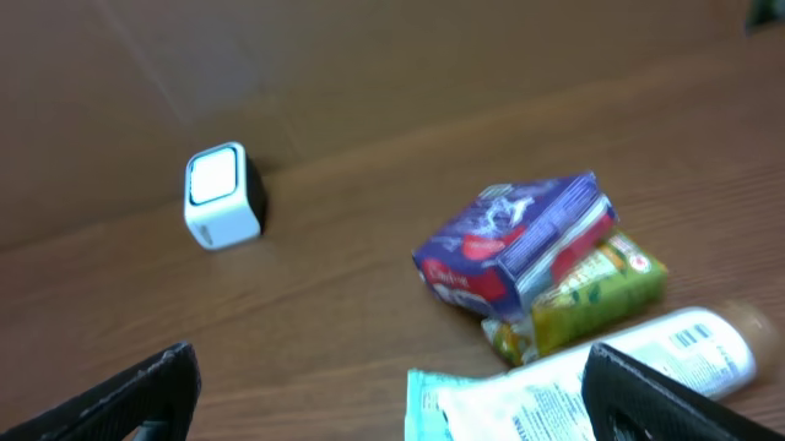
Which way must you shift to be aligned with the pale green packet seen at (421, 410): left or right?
Horizontally, the pale green packet seen at (421, 410) is offset from the gripper to the right.

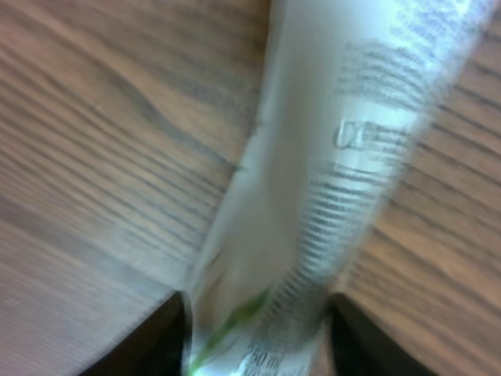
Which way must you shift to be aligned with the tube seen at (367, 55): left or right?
Horizontally, the tube seen at (367, 55) is offset from the gripper to the right.

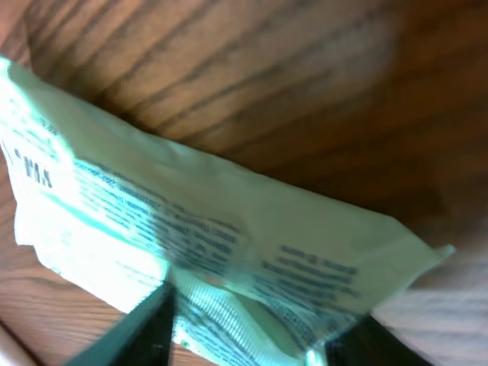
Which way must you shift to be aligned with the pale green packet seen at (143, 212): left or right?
Horizontally, the pale green packet seen at (143, 212) is offset from the gripper to the left.

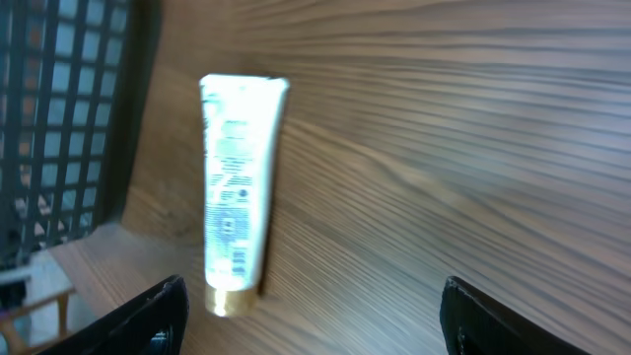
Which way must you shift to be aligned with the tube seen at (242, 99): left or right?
Horizontally, the tube seen at (242, 99) is offset from the gripper to the left.

